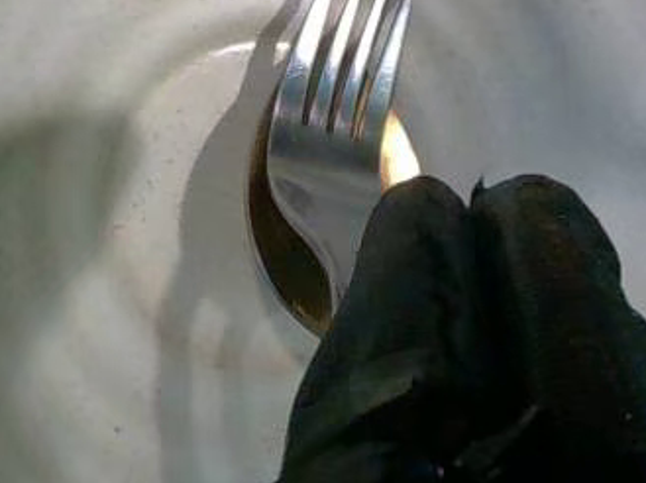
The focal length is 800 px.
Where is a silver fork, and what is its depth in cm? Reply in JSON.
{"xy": [336, 93], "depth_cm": 15.3}
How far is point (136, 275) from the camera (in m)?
0.144
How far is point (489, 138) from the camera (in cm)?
17.3
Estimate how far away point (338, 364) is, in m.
0.066
